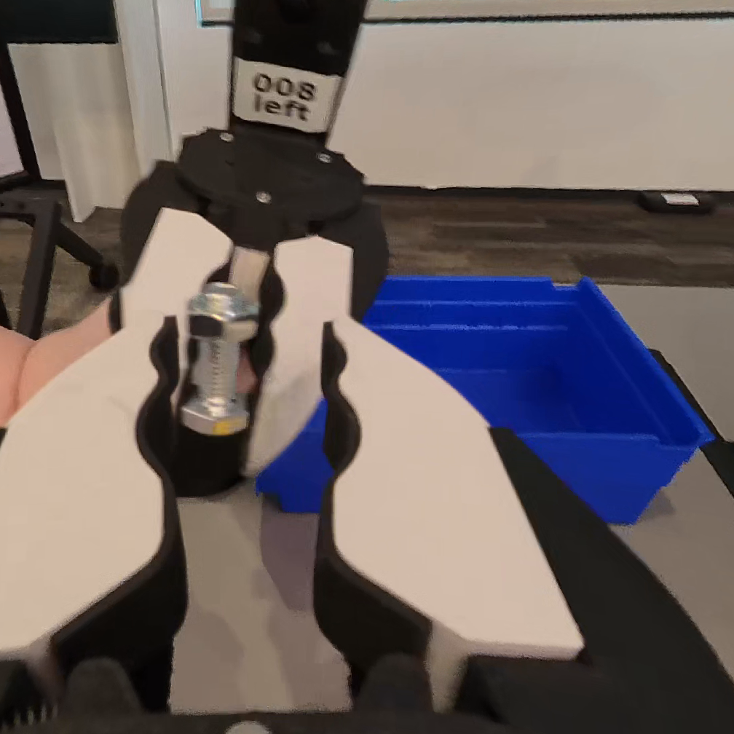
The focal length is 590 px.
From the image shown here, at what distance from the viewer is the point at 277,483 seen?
0.436 metres

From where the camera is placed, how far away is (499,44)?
261.9cm

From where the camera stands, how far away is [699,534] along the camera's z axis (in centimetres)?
49.4

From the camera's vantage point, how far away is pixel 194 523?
440 millimetres

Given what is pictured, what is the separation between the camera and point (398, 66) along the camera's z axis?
263.2 centimetres

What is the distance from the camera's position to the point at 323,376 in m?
0.122

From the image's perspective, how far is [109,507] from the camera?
74mm

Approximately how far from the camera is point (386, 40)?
8.425ft

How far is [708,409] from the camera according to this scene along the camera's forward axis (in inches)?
24.19
